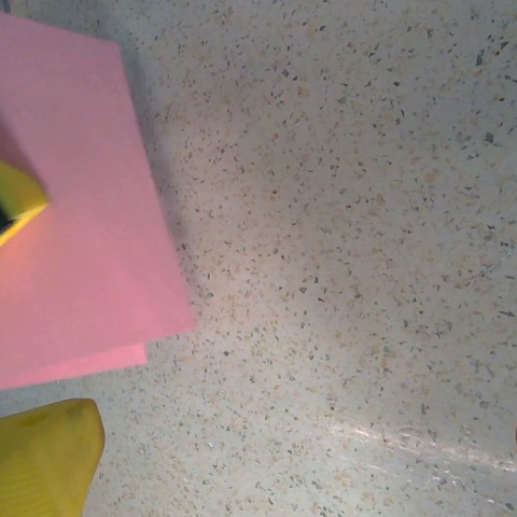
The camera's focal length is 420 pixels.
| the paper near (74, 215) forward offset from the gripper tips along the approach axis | 13.1 centimetres |
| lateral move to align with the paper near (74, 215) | left 11.7 centimetres |
